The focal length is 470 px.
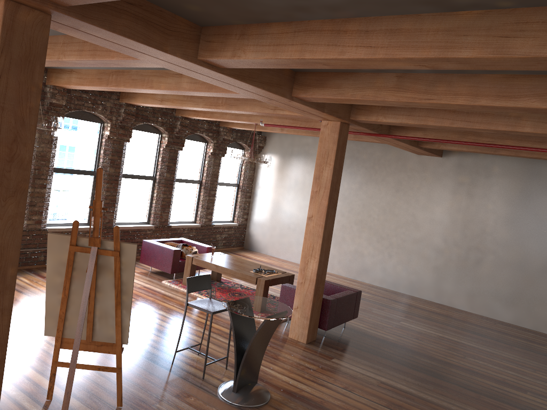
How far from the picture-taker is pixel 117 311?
13.0ft

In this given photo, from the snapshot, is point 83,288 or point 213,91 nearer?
point 83,288

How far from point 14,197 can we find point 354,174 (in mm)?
9075

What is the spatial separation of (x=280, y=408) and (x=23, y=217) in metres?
3.08

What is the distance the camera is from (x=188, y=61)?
151 inches

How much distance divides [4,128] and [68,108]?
5.79 metres

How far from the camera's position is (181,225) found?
10946mm

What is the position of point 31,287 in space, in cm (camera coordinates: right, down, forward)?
(-364, 157, 713)

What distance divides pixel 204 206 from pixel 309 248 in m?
5.46

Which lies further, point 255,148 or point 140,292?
point 255,148

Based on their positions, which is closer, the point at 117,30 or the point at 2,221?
the point at 2,221

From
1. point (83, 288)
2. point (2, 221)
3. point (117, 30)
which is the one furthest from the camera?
point (83, 288)

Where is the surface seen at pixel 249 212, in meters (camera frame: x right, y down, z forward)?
(-0.65, 0.81, 13.00)

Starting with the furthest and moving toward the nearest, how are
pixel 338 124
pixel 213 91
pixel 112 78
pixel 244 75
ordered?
1. pixel 112 78
2. pixel 338 124
3. pixel 213 91
4. pixel 244 75

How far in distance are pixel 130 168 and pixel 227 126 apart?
265cm

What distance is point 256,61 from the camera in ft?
12.0

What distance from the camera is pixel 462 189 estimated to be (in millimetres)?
9911

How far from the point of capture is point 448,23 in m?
2.76

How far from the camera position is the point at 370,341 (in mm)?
7011

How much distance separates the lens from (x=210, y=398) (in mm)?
4648

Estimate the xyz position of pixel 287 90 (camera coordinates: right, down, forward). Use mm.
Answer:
(150, -985, 5027)

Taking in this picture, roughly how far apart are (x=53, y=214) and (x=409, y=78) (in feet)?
22.4

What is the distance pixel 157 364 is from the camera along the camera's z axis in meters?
5.20
